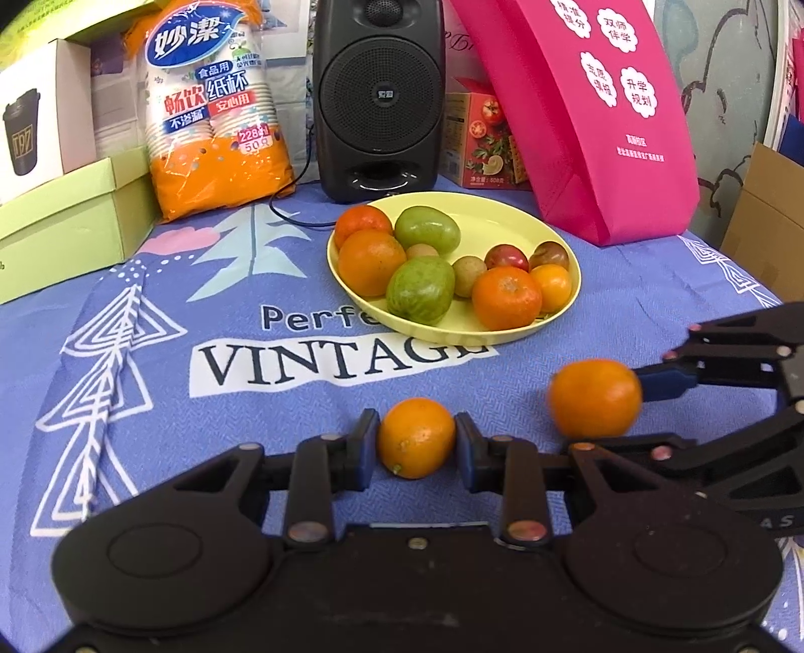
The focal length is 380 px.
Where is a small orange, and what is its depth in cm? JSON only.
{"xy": [416, 437], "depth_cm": 13.4}
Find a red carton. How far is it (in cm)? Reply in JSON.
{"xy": [482, 140], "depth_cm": 36.6}
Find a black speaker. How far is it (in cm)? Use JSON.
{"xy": [380, 101], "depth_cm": 29.5}
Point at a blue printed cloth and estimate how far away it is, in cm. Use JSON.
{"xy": [200, 301], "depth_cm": 21.9}
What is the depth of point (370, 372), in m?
0.191
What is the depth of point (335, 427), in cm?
15.9
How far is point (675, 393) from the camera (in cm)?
14.7
